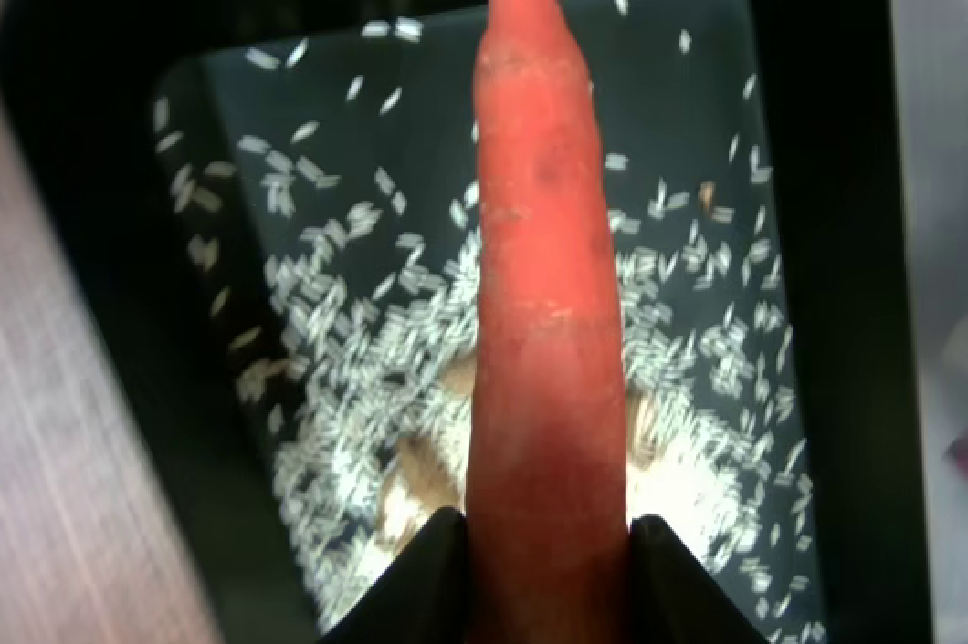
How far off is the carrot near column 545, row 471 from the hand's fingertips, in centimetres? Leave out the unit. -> 1.9
